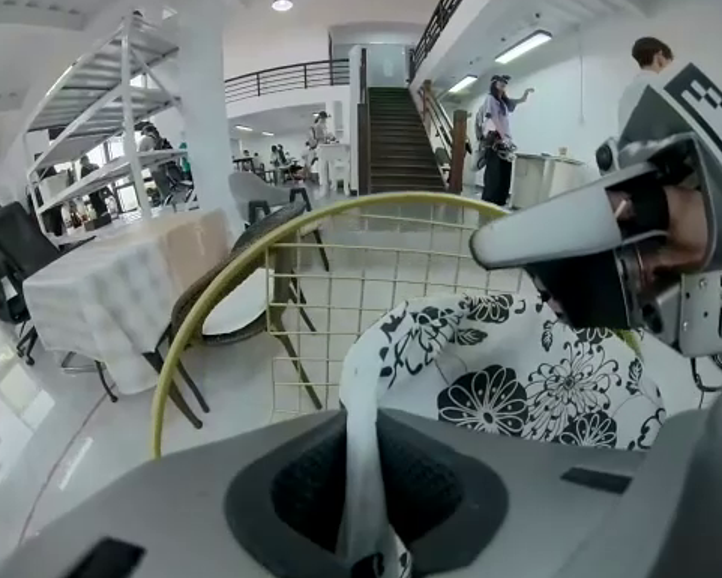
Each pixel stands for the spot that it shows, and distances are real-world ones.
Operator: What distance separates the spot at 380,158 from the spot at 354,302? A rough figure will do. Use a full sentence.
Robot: In the real scene, the spot at 380,158 and the spot at 354,302 are separated by 320 centimetres, point to point.
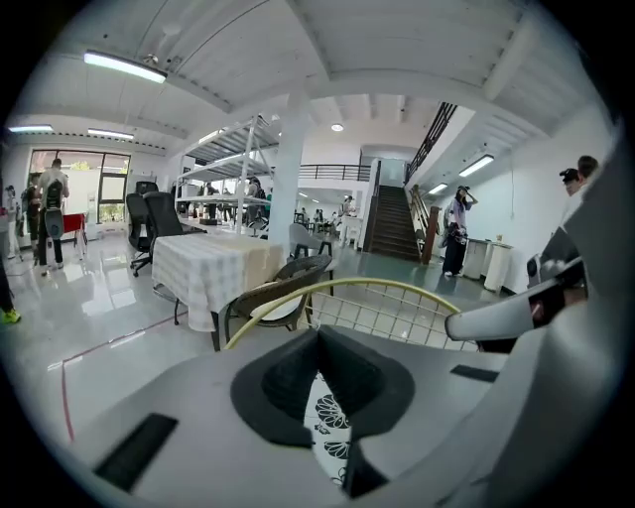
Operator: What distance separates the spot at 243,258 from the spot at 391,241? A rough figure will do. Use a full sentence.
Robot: In the real scene, the spot at 243,258 and the spot at 391,241 are separated by 352 centimetres, point to point.
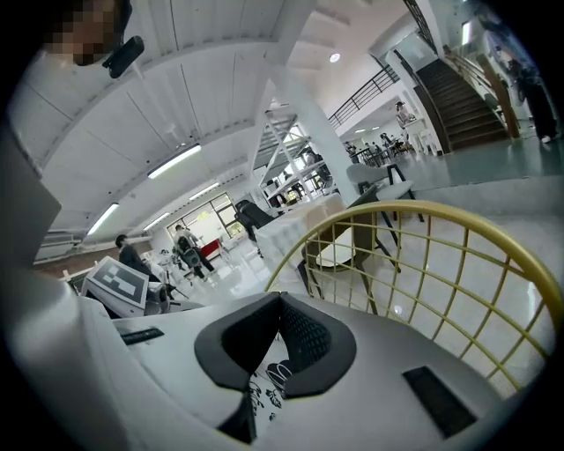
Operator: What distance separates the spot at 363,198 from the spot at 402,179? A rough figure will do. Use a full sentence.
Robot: In the real scene, the spot at 363,198 and the spot at 402,179 are separated by 99 centimetres, point to point.
